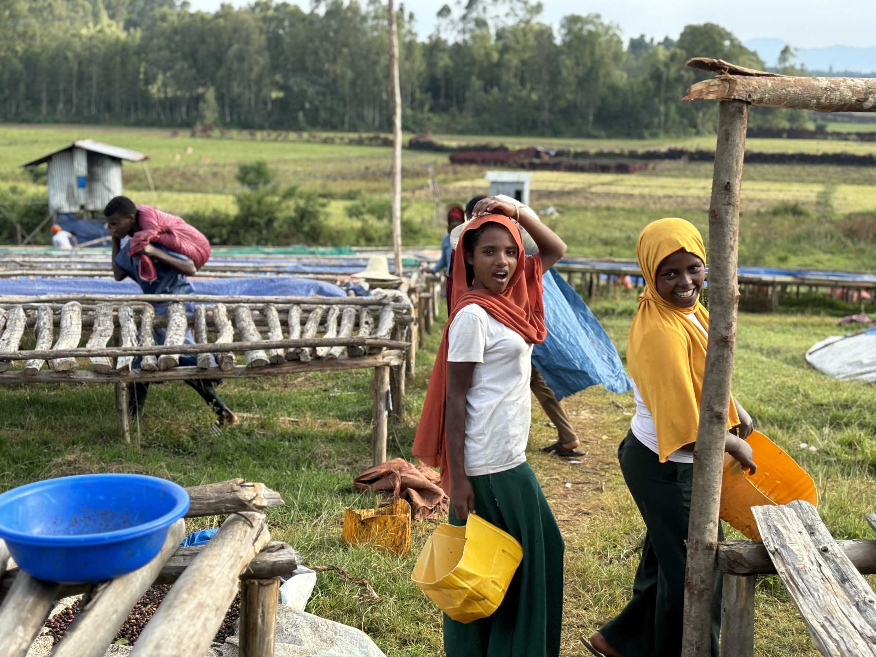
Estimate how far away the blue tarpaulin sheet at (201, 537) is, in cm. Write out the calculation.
Endpoints: (179, 545), (217, 528)
Physical size ≈ 17.7 cm
Size in pixels = √((217 − 179)² + (545 − 528)²) = 42 px
Focal length ≈ 840 px
Depth = focal length × physical size / size in pixels = 840 × 17.7 / 42 = 354.0 cm
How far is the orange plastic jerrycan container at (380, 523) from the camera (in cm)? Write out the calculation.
Endpoints: (342, 527), (410, 527)
Physical size ≈ 33.2 cm
Size in pixels = 410 − 342 = 68 px
Depth = focal length × physical size / size in pixels = 840 × 33.2 / 68 = 410.1 cm
